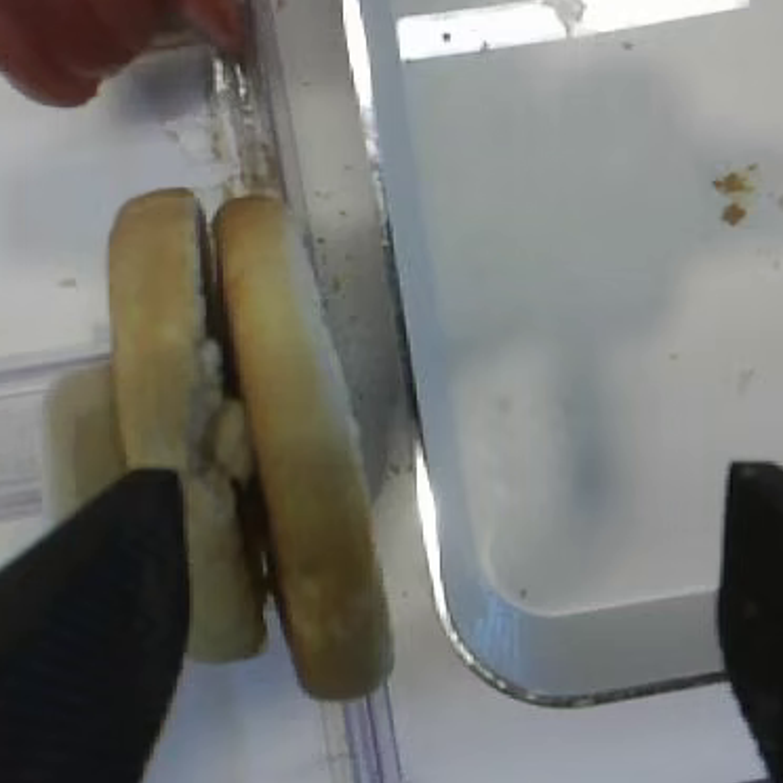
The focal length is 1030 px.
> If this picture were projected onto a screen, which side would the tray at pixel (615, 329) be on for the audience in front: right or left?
right
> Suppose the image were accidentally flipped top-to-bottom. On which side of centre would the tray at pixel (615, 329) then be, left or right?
right
